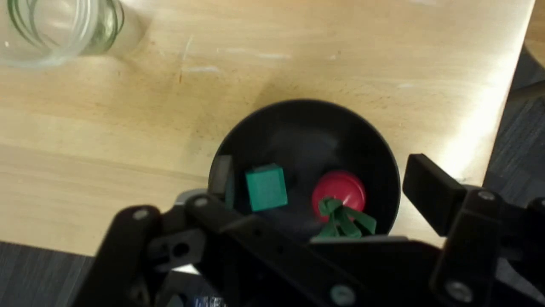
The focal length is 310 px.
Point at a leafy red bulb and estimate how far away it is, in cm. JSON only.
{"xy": [339, 186], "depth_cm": 29.6}
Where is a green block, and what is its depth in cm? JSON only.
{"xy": [268, 188], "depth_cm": 31.6}
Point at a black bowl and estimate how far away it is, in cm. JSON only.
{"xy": [298, 127], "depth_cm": 32.6}
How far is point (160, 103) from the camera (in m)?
0.34
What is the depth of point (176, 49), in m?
0.33
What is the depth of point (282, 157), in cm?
33.9
